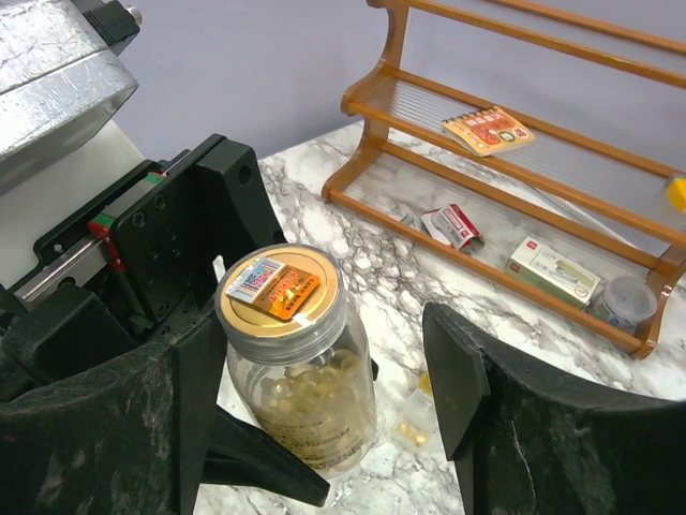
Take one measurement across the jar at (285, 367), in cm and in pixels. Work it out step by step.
Physical size ≈ 4.6 cm
Endpoints: (236, 388), (364, 334)
Size in the image = √((364 - 236)² + (388 - 334)²) = 139 px
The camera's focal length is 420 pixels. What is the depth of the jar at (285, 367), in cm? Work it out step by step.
Depth = focal length · physical size / size in the image = 420 · 4.6 / 139 = 13.9 cm
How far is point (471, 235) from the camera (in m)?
0.59
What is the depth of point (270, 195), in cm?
69.1
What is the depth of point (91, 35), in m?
0.09
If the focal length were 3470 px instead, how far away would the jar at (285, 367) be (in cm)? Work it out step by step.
Depth = focal length · physical size / size in the image = 3470 · 4.6 / 139 = 114.8 cm
